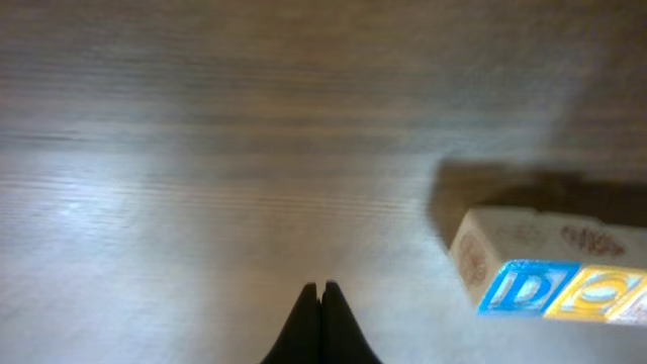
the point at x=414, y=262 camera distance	15.7 centimetres.
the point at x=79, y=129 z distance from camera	11.2 centimetres.
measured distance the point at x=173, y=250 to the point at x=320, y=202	7.1 centimetres.
